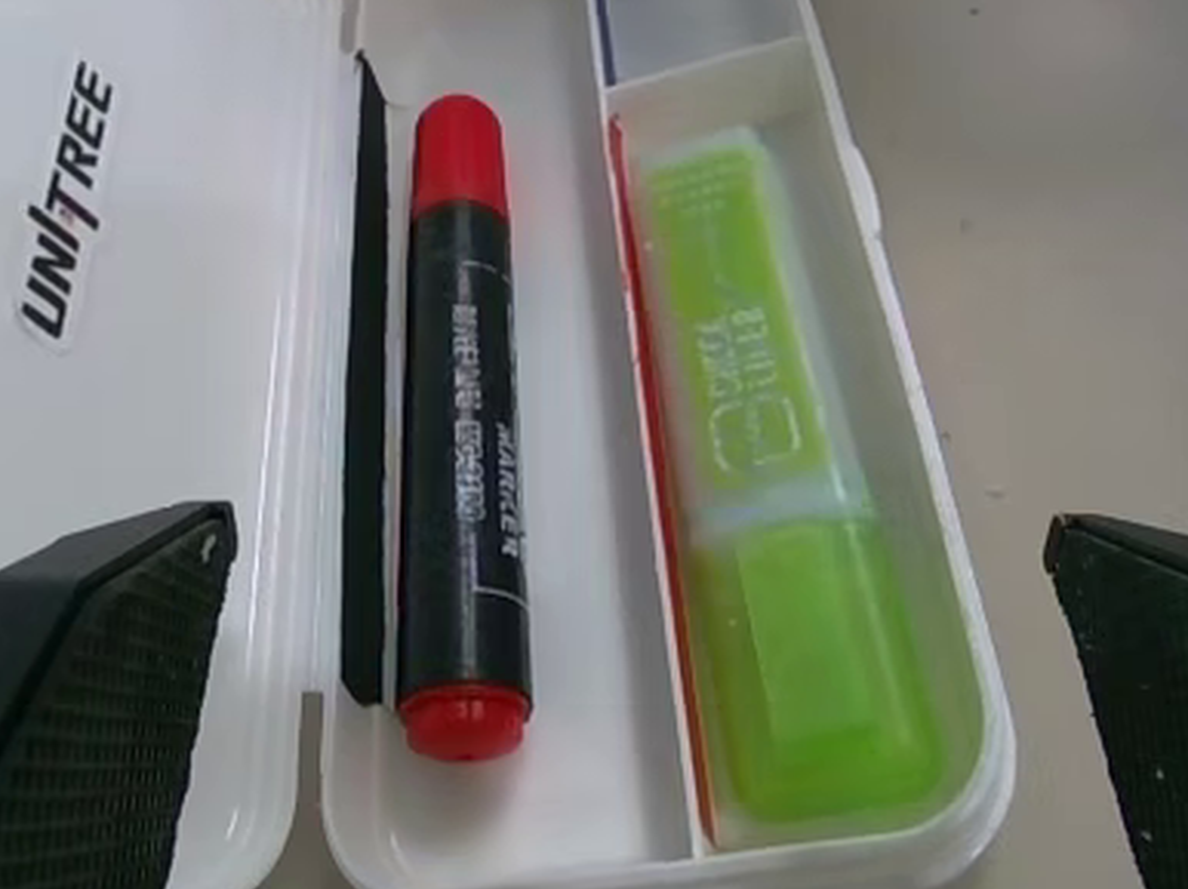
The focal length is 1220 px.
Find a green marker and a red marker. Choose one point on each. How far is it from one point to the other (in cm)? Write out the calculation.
Green marker: pixel (817, 712), depth ≈ 14.9 cm
Red marker: pixel (460, 659), depth ≈ 16.3 cm
Gap across the image ≈ 4.5 cm
Depth gap = 16.3 - 14.9 = 1.4 cm
Total distance = √(gap across the image² + depth gap²) = √(4.5² + 1.4²) = 4.7 cm
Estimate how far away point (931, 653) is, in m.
0.15
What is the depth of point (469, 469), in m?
0.18
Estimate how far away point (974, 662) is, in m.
0.15
